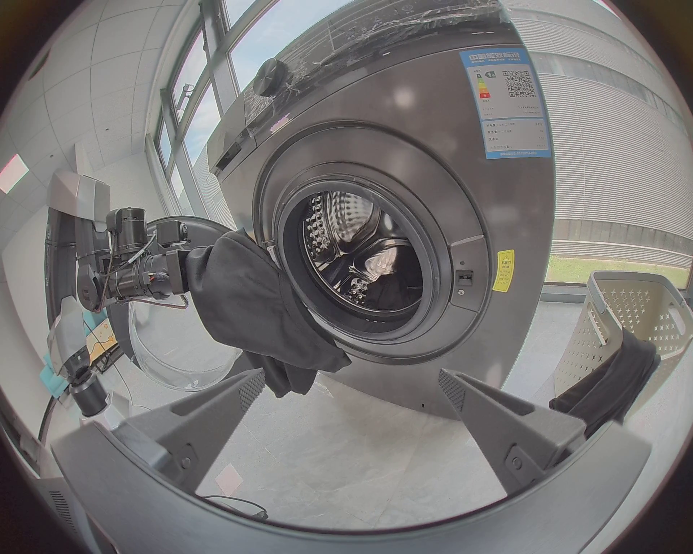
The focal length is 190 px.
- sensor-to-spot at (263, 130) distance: 23 cm
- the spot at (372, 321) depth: 43 cm
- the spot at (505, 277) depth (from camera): 18 cm
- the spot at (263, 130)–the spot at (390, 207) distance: 24 cm
